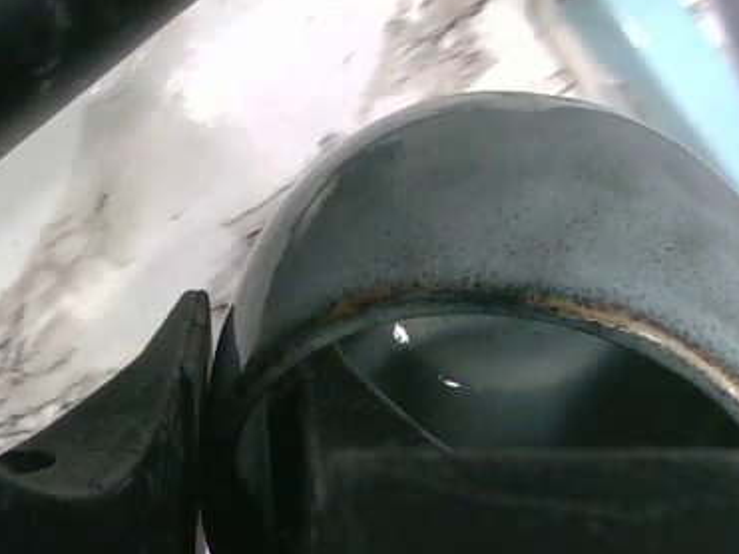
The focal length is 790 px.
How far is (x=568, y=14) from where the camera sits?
284 mm

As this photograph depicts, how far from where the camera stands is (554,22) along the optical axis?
0.961 feet

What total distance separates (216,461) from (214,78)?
155 mm

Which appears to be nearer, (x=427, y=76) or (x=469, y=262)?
(x=469, y=262)

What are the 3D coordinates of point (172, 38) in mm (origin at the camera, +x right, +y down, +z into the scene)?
(-60, -72, 229)

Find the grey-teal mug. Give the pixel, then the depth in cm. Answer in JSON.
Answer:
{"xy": [518, 208], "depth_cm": 10.1}

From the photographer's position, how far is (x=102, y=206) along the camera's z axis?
0.749 ft

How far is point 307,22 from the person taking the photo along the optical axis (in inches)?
9.82

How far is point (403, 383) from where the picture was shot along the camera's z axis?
6.19 inches

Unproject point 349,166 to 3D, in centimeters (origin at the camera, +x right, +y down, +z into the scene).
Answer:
(-0.3, -1.7, 12.1)

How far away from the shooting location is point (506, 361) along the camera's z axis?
161 mm

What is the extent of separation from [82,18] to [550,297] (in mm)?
67

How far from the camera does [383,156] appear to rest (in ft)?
0.386

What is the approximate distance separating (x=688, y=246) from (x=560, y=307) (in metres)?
0.023

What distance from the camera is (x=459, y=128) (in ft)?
0.386

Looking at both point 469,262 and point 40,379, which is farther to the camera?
point 40,379

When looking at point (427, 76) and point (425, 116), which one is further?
point (427, 76)

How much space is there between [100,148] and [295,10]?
0.077 m
